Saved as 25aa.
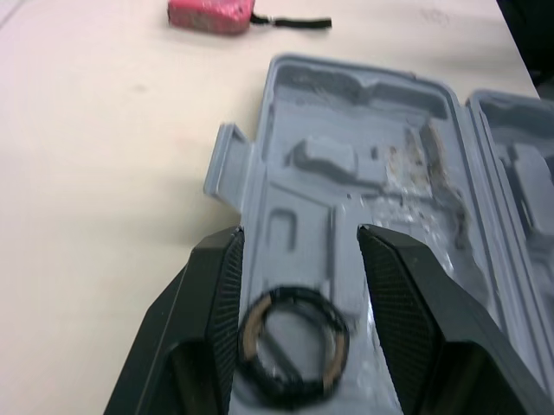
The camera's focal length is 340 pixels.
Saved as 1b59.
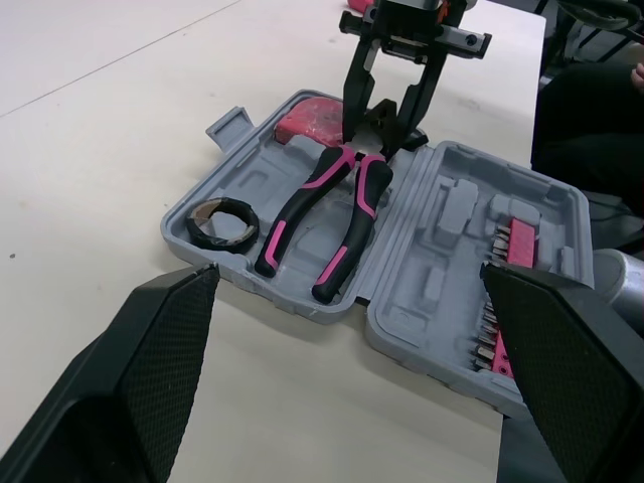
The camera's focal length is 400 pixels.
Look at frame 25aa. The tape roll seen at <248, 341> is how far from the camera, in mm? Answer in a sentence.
It's about 135mm away.
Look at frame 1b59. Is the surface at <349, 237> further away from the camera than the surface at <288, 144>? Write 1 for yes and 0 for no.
0
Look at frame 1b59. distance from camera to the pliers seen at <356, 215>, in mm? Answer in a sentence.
I'd say 237mm.
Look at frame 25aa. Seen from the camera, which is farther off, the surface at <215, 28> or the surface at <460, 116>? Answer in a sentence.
The farther one is the surface at <215, 28>.
